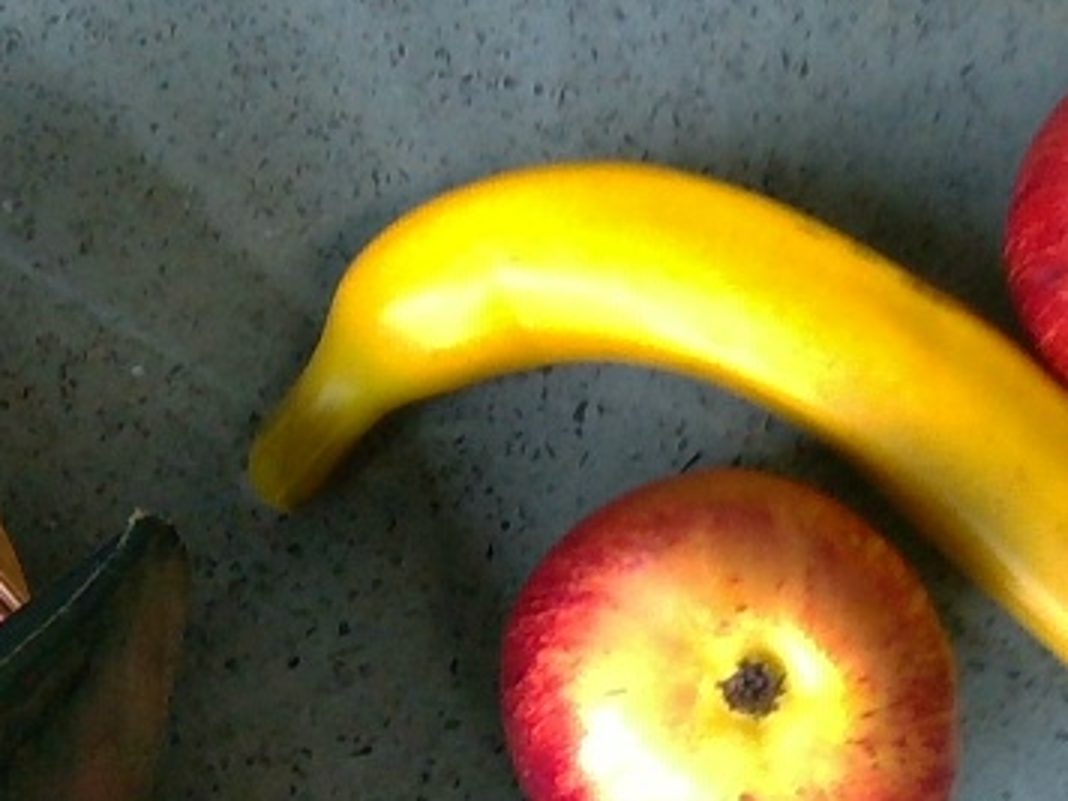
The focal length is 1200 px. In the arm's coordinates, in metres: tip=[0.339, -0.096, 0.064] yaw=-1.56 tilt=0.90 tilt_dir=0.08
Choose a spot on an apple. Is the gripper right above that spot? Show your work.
Apple: at (727, 697)
Spot straight below the gripper: (646, 652)
Gap right in the image: about 0.011 m
Gap up in the image: about -0.006 m
Image right, in the arm's axes = (cos(yaw), sin(yaw)) = (cos(-1.56), sin(-1.56)) = (0.011, -1.000)
Image up, in the arm's axes = (-sin(yaw), cos(yaw)) = (1.000, 0.011)
Move = gap right * image right + gap up * image up = 0.011 * (0.011, -1.000) + (-0.006) * (1.000, 0.011) = (-0.006, -0.011) m
New position = tip + move = (0.339, -0.096) + (-0.006, -0.011) = (0.333, -0.107) m
Length of the move = sqrt((-0.006)^2 + (-0.011)^2) = 0.013 m
Lined up (within 0.02 m)? 0.013 < 0.02, so yes
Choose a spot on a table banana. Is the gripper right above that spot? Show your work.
Table banana: at (661, 268)
Spot straight below the gripper: (646, 652)
Gap right in the image: about 0.004 m
Gap up in the image: about 0.070 m
Image right, in the arm's axes = (cos(yaw), sin(yaw)) = (cos(-1.56), sin(-1.56)) = (0.011, -1.000)
Image up, in the arm's axes = (-sin(yaw), cos(yaw)) = (1.000, 0.011)
Move = gap right * image right + gap up * image up = 0.004 * (0.011, -1.000) + 0.070 * (1.000, 0.011) = (0.070, -0.003) m
New position = tip + move = (0.339, -0.096) + (0.070, -0.003) = (0.409, -0.099) m
Length of the move = sqrt(0.070^2 + (-0.003)^2) = 0.070 m
Lined up (within 0.02 m)? 0.070 >= 0.02, so no
